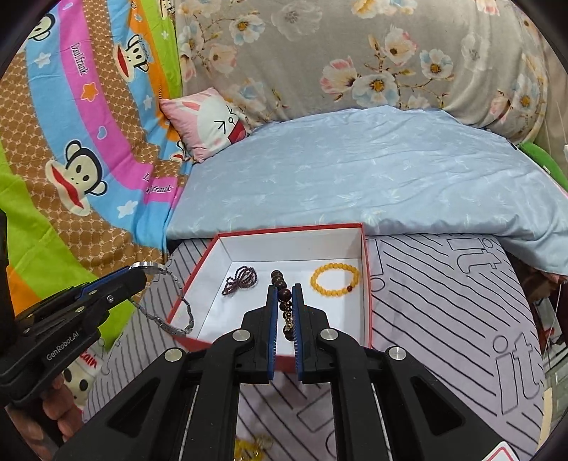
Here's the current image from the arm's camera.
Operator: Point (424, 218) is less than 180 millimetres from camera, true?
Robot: no
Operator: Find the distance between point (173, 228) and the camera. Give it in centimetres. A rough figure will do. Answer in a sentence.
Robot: In camera coordinates, point (173, 228) has a depth of 46 centimetres.
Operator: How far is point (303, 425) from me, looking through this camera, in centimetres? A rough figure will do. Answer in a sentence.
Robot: The depth of point (303, 425) is 16 centimetres.
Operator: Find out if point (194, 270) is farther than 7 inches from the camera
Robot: yes
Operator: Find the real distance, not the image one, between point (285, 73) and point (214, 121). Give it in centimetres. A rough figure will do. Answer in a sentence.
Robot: A string stretched from point (285, 73) to point (214, 121) would measure 39 centimetres.
